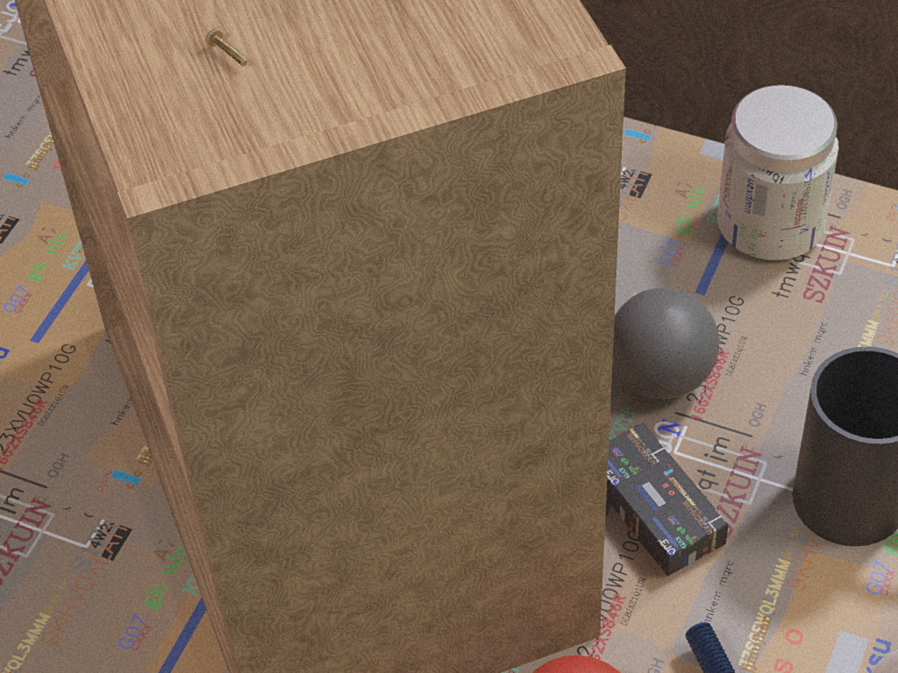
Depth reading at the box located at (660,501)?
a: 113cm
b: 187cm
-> a
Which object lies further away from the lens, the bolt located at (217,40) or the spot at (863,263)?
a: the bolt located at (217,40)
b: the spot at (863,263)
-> b
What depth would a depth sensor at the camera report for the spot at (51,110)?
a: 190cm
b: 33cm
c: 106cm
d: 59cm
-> c
